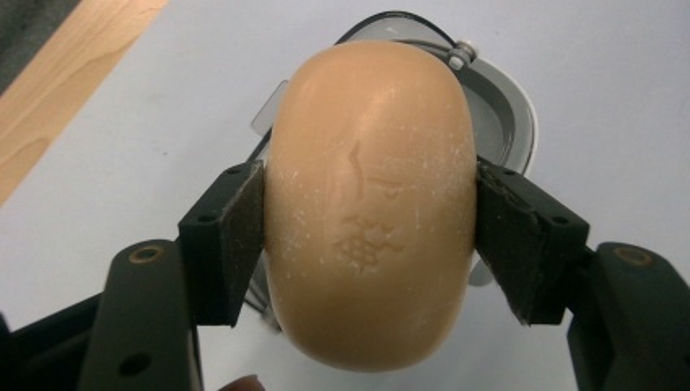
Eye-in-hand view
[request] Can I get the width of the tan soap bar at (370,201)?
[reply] ~5.5 centimetres
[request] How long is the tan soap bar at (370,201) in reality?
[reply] ~8.7 centimetres
